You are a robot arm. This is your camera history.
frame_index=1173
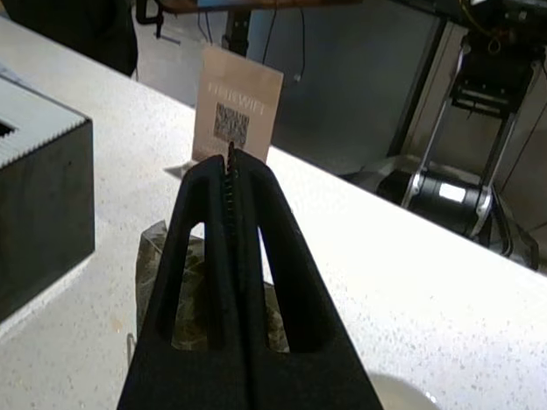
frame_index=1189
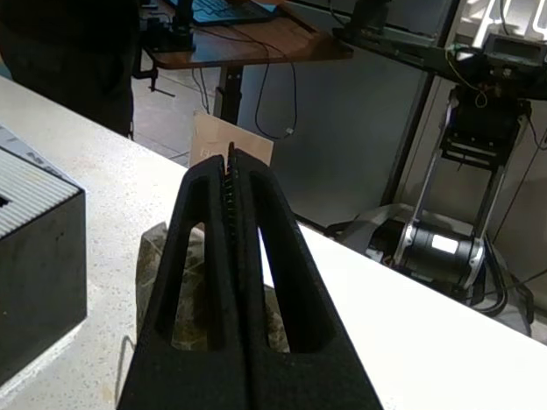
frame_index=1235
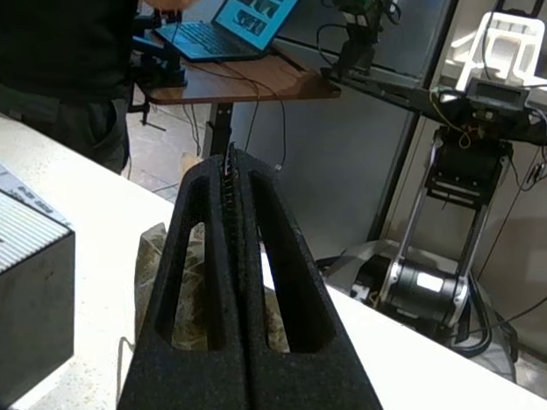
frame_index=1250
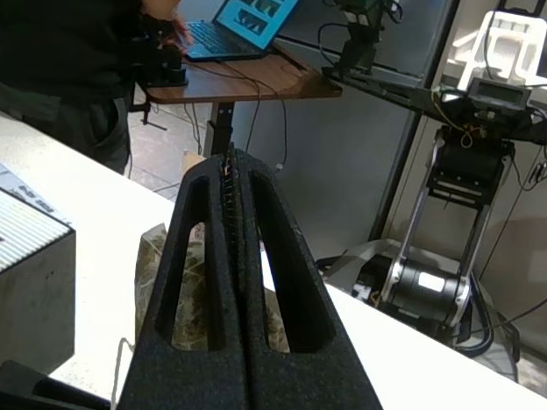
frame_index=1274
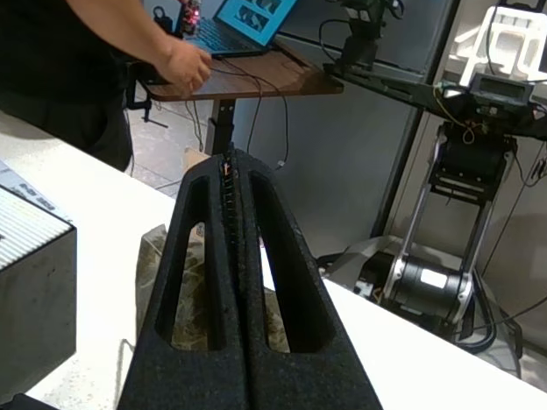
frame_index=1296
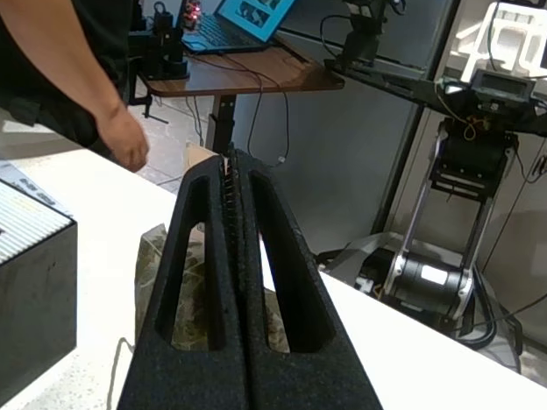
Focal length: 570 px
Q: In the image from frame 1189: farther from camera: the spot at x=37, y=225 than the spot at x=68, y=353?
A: no
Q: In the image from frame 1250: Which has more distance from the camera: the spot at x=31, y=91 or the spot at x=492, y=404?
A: spot at x=31, y=91
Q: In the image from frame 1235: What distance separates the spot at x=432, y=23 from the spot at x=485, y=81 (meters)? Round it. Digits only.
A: 0.3
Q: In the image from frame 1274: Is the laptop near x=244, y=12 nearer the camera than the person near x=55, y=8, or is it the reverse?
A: person
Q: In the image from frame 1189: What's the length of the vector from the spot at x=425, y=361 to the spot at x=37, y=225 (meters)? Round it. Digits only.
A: 0.4
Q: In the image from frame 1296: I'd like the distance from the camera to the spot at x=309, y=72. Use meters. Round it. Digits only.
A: 1.5
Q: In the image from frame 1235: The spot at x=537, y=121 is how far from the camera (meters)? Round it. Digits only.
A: 1.3
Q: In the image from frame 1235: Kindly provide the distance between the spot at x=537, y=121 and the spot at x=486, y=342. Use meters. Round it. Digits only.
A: 0.6
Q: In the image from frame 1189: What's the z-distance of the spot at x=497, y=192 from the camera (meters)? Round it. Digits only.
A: 1.4
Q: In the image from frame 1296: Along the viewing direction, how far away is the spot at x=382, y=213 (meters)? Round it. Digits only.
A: 1.8
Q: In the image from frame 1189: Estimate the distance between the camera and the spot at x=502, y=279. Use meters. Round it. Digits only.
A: 1.6
